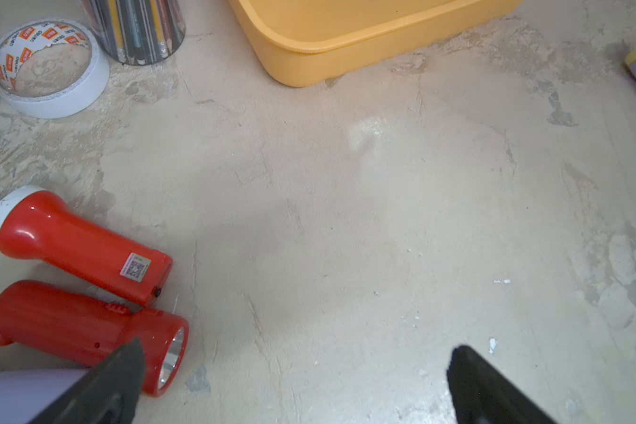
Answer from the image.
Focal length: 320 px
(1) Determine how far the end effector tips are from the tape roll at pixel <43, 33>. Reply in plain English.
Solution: The straight-line distance between the gripper tips and the tape roll at pixel <43, 33> is 37.3 cm.
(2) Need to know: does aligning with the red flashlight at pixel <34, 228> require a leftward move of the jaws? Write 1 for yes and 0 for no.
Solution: 1
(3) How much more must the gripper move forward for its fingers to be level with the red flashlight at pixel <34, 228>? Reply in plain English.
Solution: The fingertips would come level with the red flashlight at pixel <34, 228> after a forward move of 11.8 cm.
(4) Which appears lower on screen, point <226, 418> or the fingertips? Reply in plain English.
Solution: In the image, point <226, 418> appears lower than the fingertips.
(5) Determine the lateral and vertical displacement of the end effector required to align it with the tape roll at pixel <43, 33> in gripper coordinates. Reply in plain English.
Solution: The in-plane displacement from the gripper axis to the tape roll at pixel <43, 33> amounts to 24.6 cm to the left and 7.1 cm up.
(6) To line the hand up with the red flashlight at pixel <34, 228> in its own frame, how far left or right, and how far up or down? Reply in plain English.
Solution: To center the red flashlight at pixel <34, 228> on the tool axis, the gripper moves 18.1 cm to the left and 3.5 cm down.
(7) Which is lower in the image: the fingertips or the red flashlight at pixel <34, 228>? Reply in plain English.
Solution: In the image, the fingertips appear lower than the red flashlight at pixel <34, 228>.
